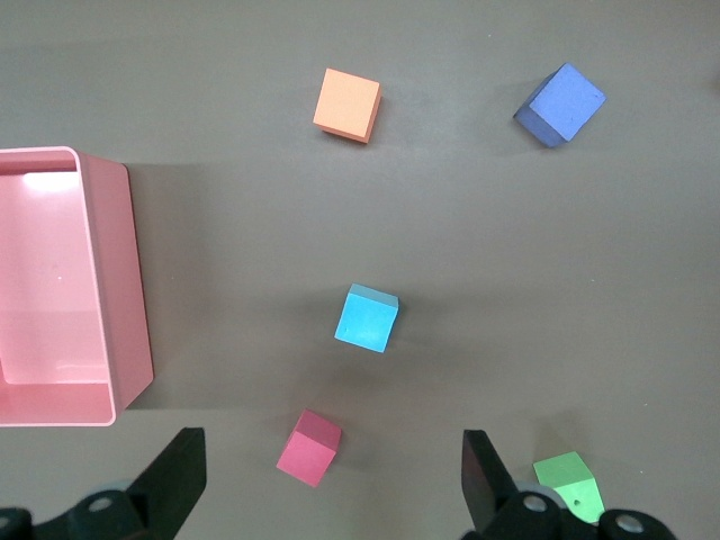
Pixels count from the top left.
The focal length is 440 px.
> Give me the range from the camera to the surface at (x=264, y=368). (Unit: cm) Roughly is fine. Just the number.
59
> Is the surface at (x=489, y=447) less than 30 centimeters from the camera?
yes
> What's the z-distance of the surface at (x=86, y=506) from the camera in cm? Roughly is fine. Just the number.
10
> How far from the camera would you say the surface at (x=434, y=241) is in cm? Roughly is fine. Just the number.
55
> What's the distance to the surface at (x=180, y=307) from the camera position in cm? Roughly is fine. Just the number.
59
> Estimate how far the surface at (x=86, y=506) lies from the surface at (x=180, y=307) in the physical scene. (Unit: cm) Roughly is fine. Just the number.
52
> distance the surface at (x=264, y=368) and the surface at (x=434, y=241)
(Unit: cm) Roughly is fine. Just the number.
28
